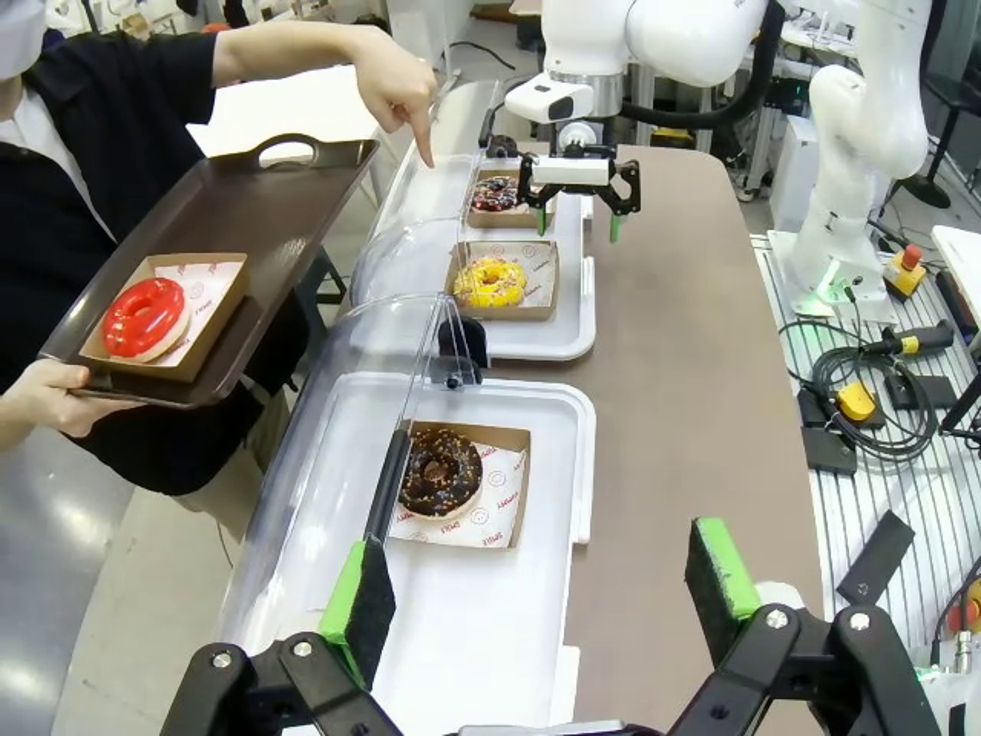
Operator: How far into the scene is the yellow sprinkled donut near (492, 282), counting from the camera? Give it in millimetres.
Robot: It's about 708 mm away.
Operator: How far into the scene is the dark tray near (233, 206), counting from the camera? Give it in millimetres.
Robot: It's about 527 mm away.
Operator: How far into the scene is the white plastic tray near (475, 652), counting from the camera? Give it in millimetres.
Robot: It's about 443 mm away.
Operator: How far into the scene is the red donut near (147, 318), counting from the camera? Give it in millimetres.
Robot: It's about 389 mm away.
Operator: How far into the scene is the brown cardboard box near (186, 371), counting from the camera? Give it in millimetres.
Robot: It's about 378 mm away.
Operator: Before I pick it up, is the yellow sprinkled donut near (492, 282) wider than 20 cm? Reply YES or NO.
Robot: NO.
